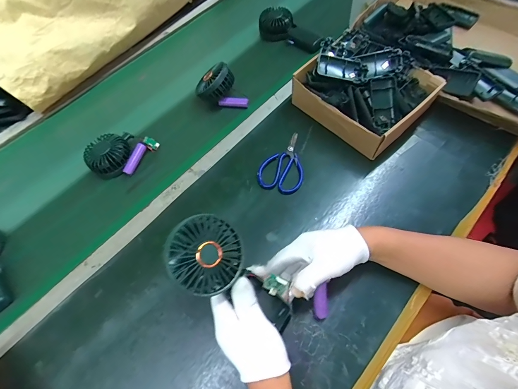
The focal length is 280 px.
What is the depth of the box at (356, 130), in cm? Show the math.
Edge pixels: (313, 56), (409, 126)
True span across the view ≈ 22.8 cm
Span in the image = √((409 - 313)² + (126 - 56)²) = 119 px
Distance = focal length · true span / span in the image = 280 · 22.8 / 119 = 53.6 cm
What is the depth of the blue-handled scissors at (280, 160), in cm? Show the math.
Edge pixels: (294, 133), (293, 193)
True span across the view ≈ 11.0 cm
Span in the image = √((294 - 293)² + (193 - 133)²) = 60 px
Distance = focal length · true span / span in the image = 280 · 11.0 / 60 = 51.3 cm
